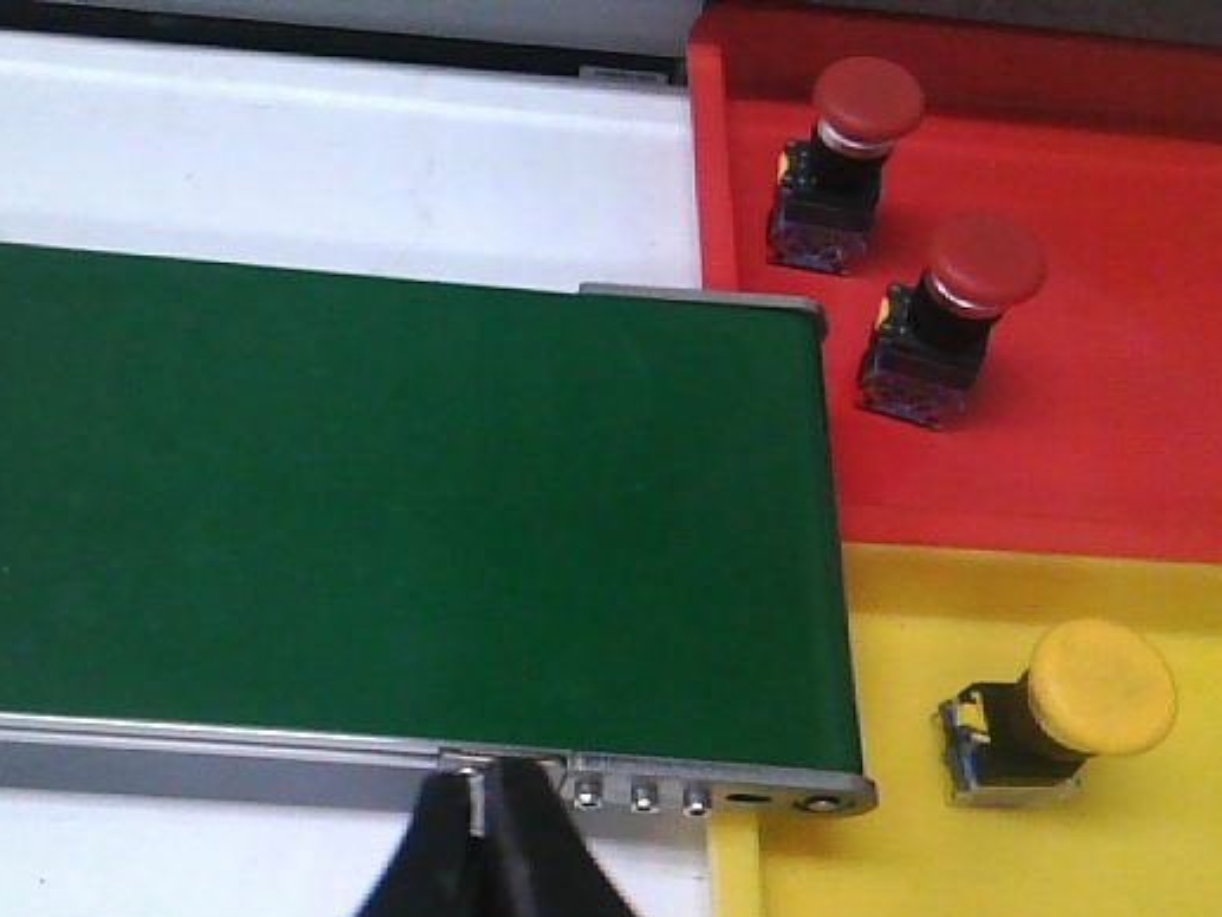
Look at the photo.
### If this photo were cropped to just its right half, would most of the red button at (866, 95) survive the crop?
yes

### Relative to the red button at (866, 95), is the camera's pointing error a rightward one?
no

